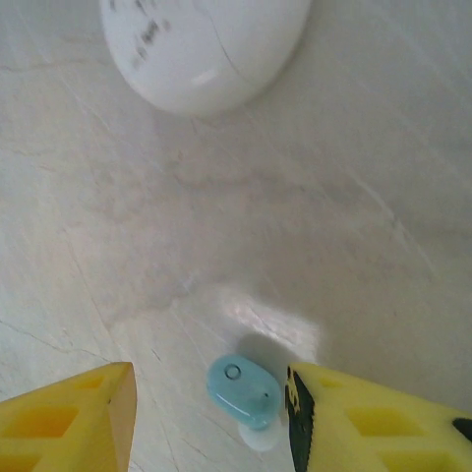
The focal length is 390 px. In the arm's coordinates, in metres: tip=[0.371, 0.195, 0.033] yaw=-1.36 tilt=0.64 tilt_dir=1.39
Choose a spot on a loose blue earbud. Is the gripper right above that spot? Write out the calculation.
Loose blue earbud: at (243, 390)
Going straight down, the gripper lands at: (252, 345)
Gap right in the image ≈ 0.004 m
Gap up in the image ≈ -0.007 m
Image right, in the arm's axes = (cos(yaw), sin(yaw)) = (cos(-1.36), sin(-1.36)) = (0.209, -0.978)
Image up, in the arm's axes = (-sin(yaw), cos(yaw)) = (0.978, 0.209)
Move = gap right · image right + gap up · image up = 0.004 · (0.209, -0.978) + (-0.007) · (0.978, 0.209) = (-0.006, -0.005) m
Target = tip + move = (0.371, 0.195) + (-0.006, -0.005) = (0.365, 0.190) m
Length of the move = √((-0.006)² + (-0.005)²) = 0.008 m
Lined up (within 0.02 m)? 0.008 < 0.02, so yes
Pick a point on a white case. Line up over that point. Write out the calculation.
White case: at (204, 44)
Going straight down, the gripper lands at: (252, 345)
Gap right in the image ≈ 0.001 m
Gap up in the image ≈ 0.075 m
Image right, in the arm's axes = (cos(yaw), sin(yaw)) = (cos(-1.36), sin(-1.36)) = (0.209, -0.978)
Image up, in the arm's axes = (-sin(yaw), cos(yaw)) = (0.978, 0.209)
Move = gap right · image right + gap up · image up = 0.001 · (0.209, -0.978) + 0.075 · (0.978, 0.209) = (0.074, 0.015) m
Target = tip + move = (0.371, 0.195) + (0.074, 0.015) = (0.445, 0.210) m
Length of the move = √(0.074² + 0.015²) = 0.076 m
Lined up to begin with (within 0.02 m)? 0.076 ≥ 0.02, so no
